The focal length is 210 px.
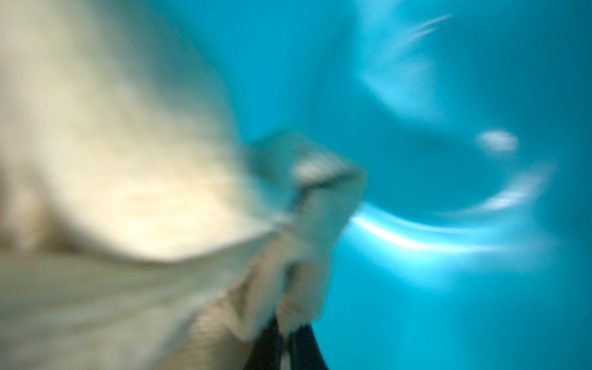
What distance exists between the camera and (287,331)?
0.071 meters

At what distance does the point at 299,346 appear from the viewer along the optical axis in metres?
0.063

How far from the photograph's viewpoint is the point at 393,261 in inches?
5.81

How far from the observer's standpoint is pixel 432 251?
13.9cm

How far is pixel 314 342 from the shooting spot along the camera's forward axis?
0.213ft
